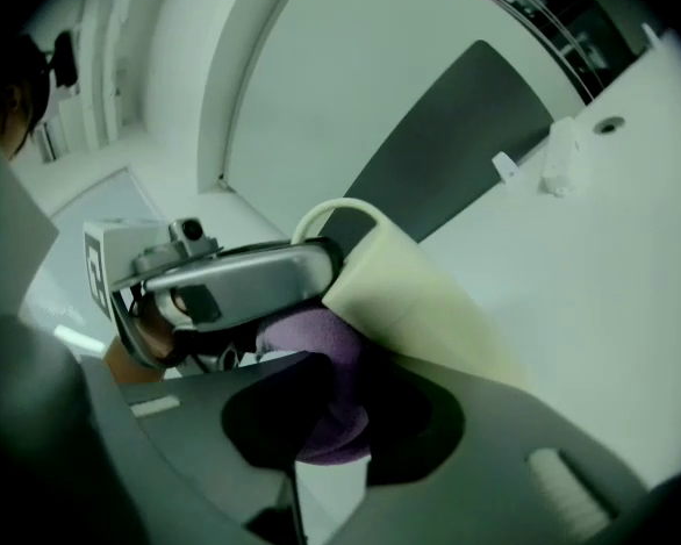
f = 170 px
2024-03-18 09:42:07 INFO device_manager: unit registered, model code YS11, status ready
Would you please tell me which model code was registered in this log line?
Model code YS11
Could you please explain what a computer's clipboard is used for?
It temporarily holds copied or cut content so that it can be pasted somewhere else.
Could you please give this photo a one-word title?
Gripping
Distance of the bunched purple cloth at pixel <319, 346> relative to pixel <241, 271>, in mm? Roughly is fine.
Approx. 59 millimeters
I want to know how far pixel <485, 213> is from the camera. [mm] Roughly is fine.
Approx. 278 millimeters
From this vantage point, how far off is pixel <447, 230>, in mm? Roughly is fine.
Approx. 371 millimeters
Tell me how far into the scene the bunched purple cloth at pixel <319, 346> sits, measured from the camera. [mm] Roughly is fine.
Approx. 96 millimeters
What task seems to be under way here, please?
Someone seems to be using hand-held grippers to handle a cup and a soft cloth, perhaps to wipe the cup.
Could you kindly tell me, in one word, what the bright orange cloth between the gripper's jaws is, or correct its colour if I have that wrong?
Purple
